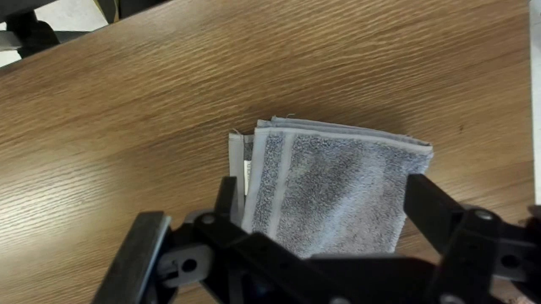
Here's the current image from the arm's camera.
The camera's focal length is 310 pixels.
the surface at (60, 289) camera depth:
37.8 centimetres
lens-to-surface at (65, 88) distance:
29.0 centimetres
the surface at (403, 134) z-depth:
30.8 centimetres
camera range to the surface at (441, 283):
7.4 centimetres
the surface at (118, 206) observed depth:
33.7 centimetres
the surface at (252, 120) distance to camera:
30.2 centimetres
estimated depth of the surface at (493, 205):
32.4 centimetres
